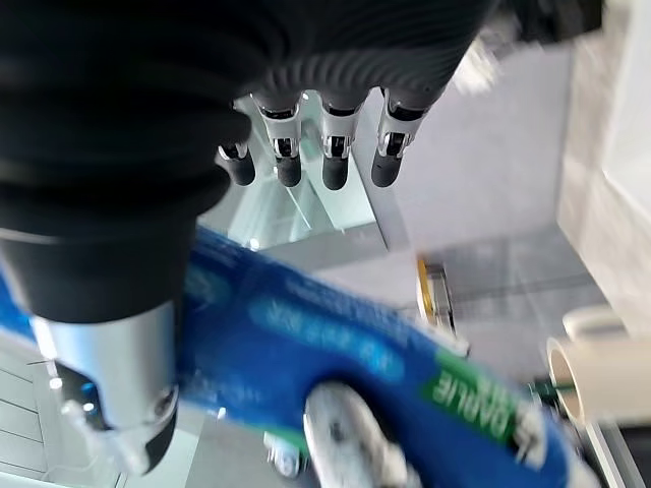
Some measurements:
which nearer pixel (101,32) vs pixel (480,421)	pixel (101,32)
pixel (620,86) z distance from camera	34.1cm
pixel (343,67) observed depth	7.5cm
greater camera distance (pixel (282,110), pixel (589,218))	pixel (589,218)
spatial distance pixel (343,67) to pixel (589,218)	56.8cm
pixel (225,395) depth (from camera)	10.6cm
